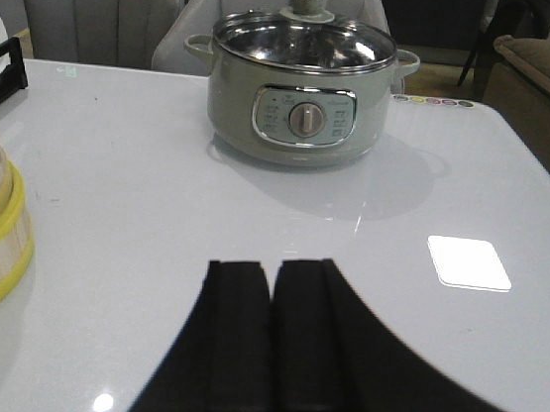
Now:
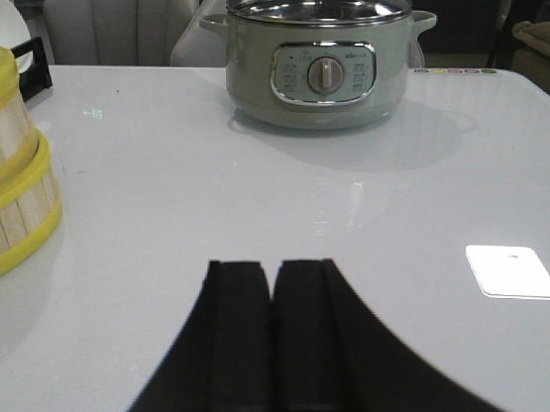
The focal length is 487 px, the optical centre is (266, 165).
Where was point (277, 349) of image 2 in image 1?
on the gripper
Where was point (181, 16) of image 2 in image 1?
[166, 3]
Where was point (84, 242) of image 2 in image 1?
[55, 288]
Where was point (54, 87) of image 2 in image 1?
[29, 88]
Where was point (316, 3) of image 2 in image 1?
[303, 39]
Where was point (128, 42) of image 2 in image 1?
[108, 22]
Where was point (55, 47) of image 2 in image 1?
[30, 19]
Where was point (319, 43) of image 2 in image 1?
[302, 88]
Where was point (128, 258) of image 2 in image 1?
[98, 311]
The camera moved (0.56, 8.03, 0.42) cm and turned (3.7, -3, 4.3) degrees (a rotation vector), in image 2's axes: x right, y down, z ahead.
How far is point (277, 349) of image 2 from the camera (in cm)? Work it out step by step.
In image 1: it moves with the camera, so can't triangulate
Depth ≈ 8.8 cm
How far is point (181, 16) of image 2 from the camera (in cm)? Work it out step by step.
In image 1: (166, 3)
Lens distortion: small
Without the rotation = (166, 3) rotated by (-3.7, 3, -4.3) degrees = (184, 45)
Shift in y = 45 − 16 = 29 px
Pixels from centre = 45 − 165 = -120 px
Depth = (focal length × move down − pixels from centre × move ahead) / shift = (487 × 8.03 − (-120) × 0.42) / 29 = (3910.61 − (-50.4)) / 29 = 3961.01 / 29 = 136.6 cm
